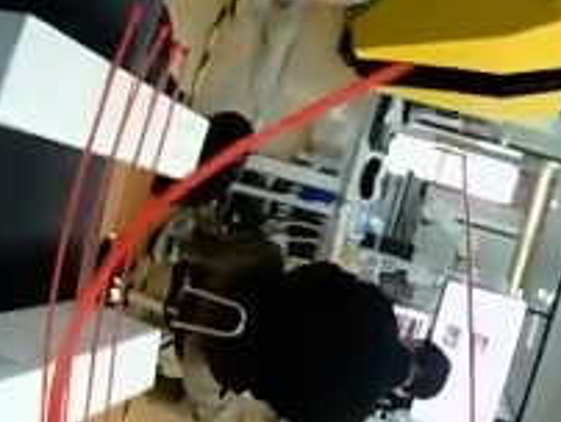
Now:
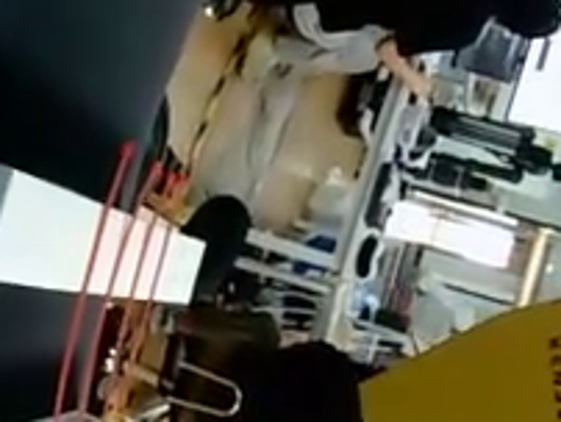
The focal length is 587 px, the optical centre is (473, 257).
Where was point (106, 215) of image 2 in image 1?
[114, 74]
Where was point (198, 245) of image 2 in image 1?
[202, 124]
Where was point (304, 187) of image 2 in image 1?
[306, 118]
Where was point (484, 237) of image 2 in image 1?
[488, 171]
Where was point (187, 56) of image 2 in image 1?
out of view
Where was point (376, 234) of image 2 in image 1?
[379, 157]
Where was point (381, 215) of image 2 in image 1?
[384, 137]
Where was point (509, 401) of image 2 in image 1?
out of view
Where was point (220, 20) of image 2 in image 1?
out of view
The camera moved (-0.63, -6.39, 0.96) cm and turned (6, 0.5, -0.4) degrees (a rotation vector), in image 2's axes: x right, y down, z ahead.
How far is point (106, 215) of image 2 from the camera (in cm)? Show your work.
Same point in image 1: (114, 74)
Lens distortion: too large to triangulate
Depth: about 33.3 cm
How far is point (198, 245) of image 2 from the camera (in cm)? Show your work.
Same point in image 1: (202, 124)
Lens distortion: too large to triangulate
Depth: about 49.4 cm
